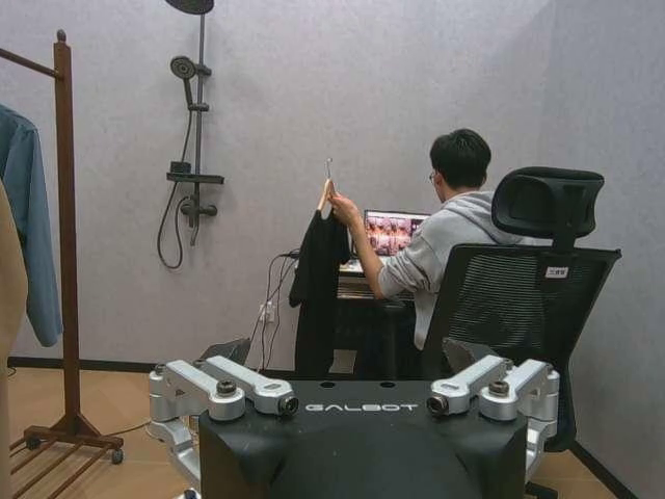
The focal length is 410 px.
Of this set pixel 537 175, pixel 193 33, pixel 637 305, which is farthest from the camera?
pixel 193 33

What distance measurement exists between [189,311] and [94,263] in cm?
57.8

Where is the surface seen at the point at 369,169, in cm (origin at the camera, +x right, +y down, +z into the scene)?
(22.2, -44.4, 219.5)

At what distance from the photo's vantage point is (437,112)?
2168mm

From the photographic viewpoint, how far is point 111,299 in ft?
7.358

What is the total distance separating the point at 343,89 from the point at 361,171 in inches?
17.02

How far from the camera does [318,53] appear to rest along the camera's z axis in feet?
6.932

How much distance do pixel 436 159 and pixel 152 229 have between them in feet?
5.195

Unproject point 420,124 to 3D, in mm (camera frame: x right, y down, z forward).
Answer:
(492, -686, 2173)

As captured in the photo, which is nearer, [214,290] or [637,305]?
[637,305]

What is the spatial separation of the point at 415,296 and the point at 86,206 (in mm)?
1840

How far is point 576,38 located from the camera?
1.923 meters

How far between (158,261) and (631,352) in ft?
7.205

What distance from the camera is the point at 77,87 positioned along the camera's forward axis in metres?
2.103

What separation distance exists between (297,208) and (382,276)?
3.303ft

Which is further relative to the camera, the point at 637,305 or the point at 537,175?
the point at 637,305

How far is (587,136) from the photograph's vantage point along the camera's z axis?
1799mm

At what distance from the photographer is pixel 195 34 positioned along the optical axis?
208.5 centimetres

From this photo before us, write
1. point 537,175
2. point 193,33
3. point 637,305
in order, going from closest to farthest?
point 537,175 < point 637,305 < point 193,33

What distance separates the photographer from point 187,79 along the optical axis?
6.465ft

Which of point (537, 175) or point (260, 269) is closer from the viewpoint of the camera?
point (537, 175)

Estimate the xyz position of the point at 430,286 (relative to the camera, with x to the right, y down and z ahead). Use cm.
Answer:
(31.2, 10.3, 124.3)

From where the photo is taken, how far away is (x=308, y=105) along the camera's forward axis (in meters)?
2.145
